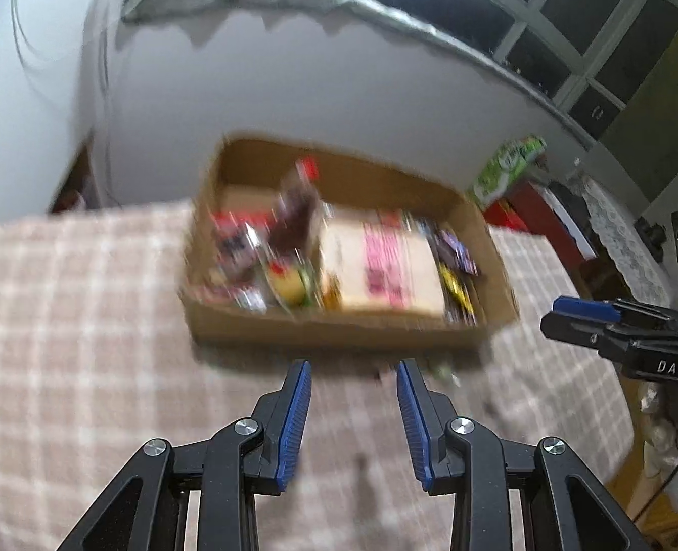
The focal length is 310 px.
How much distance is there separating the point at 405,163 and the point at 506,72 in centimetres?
40.0

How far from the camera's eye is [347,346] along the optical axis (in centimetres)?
21.5

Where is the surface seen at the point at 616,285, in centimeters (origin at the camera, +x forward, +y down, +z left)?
(108.1, 3.1, -136.3)

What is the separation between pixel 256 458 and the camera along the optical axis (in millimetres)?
69

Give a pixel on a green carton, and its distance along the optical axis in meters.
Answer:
(509,166), 0.823 meters

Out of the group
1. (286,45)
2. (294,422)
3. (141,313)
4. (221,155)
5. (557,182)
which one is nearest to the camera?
(294,422)

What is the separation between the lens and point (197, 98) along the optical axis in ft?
1.695

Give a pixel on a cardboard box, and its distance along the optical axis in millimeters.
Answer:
(340, 331), 184 millimeters

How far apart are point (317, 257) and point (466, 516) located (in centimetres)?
19.7

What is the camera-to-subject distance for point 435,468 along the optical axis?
2.53 inches

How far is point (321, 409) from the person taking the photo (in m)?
0.200

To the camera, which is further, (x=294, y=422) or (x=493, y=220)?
(x=493, y=220)

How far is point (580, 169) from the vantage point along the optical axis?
3.040 ft

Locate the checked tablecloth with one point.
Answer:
[57,356]

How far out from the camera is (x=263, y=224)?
238 mm

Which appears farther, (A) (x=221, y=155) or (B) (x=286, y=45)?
(B) (x=286, y=45)

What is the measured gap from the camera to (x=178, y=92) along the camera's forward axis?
0.489 meters

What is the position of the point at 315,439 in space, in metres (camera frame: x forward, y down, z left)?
(0.185, 0.108, 0.017)

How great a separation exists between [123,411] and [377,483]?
0.580 feet

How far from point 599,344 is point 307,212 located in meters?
0.208
